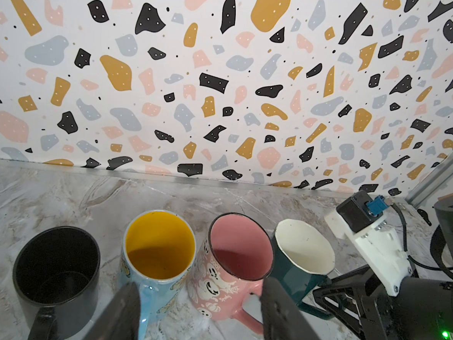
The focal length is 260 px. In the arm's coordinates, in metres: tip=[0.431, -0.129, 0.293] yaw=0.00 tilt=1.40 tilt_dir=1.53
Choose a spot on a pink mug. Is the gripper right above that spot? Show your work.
Pink mug: pixel (236, 257)
Going straight down, the gripper lands: below the image
Error right in the image ≈ 0.120 m
Error up in the image ≈ 0.171 m
Image right, in the arm's axes = (cos(yaw), sin(yaw)) = (cos(0.00), sin(0.00)) = (1.000, 0.000)
Image up, in the arm's axes = (-sin(yaw), cos(yaw)) = (0.000, 1.000)
Move = error right × image right + error up × image up = 0.120 × (1.000, 0.000) + 0.171 × (0.000, 1.000) = (0.120, 0.171) m
Goal = tip + move = (0.431, -0.129) + (0.120, 0.171) = (0.551, 0.042) m
Distance to move = √(0.120² + 0.171²) = 0.209 m
Lined up (within 0.02 m)? 0.209 ≥ 0.02, so no
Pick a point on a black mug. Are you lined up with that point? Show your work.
Black mug: pixel (56, 266)
Going straight down, the gripper lands: below the image
Error right in the image ≈ -0.118 m
Error up in the image ≈ 0.136 m
Image right, in the arm's axes = (cos(yaw), sin(yaw)) = (cos(0.00), sin(0.00)) = (1.000, 0.000)
Image up, in the arm's axes = (-sin(yaw), cos(yaw)) = (0.000, 1.000)
Move = error right × image right + error up × image up = -0.118 × (1.000, 0.000) + 0.136 × (0.000, 1.000) = (-0.118, 0.136) m
Goal = tip + move = (0.431, -0.129) + (-0.118, 0.136) = (0.313, 0.007) m
Distance to move = √((-0.118)² + 0.136²) = 0.180 m
Lined up (within 0.02 m)? 0.180 ≥ 0.02, so no
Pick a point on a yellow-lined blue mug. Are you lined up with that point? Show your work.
Yellow-lined blue mug: pixel (158, 250)
Going straight down, the gripper lands: below the image
Error right in the image ≈ 0.005 m
Error up in the image ≈ 0.162 m
Image right, in the arm's axes = (cos(yaw), sin(yaw)) = (cos(0.00), sin(0.00)) = (1.000, 0.000)
Image up, in the arm's axes = (-sin(yaw), cos(yaw)) = (0.000, 1.000)
Move = error right × image right + error up × image up = 0.005 × (1.000, 0.000) + 0.162 × (0.000, 1.000) = (0.005, 0.162) m
Goal = tip + move = (0.431, -0.129) + (0.005, 0.162) = (0.436, 0.033) m
Distance to move = √(0.005² + 0.162²) = 0.162 m
Lined up (within 0.02 m)? 0.162 ≥ 0.02, so no
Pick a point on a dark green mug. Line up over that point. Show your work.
Dark green mug: pixel (302, 253)
Going straight down, the gripper lands: below the image
Error right in the image ≈ 0.214 m
Error up in the image ≈ 0.174 m
Image right, in the arm's axes = (cos(yaw), sin(yaw)) = (cos(0.00), sin(0.00)) = (1.000, 0.000)
Image up, in the arm's axes = (-sin(yaw), cos(yaw)) = (0.000, 1.000)
Move = error right × image right + error up × image up = 0.214 × (1.000, 0.000) + 0.174 × (0.000, 1.000) = (0.214, 0.174) m
Goal = tip + move = (0.431, -0.129) + (0.214, 0.174) = (0.645, 0.045) m
Distance to move = √(0.214² + 0.174²) = 0.276 m
Lined up before the move (within 0.02 m)? 0.276 ≥ 0.02, so no
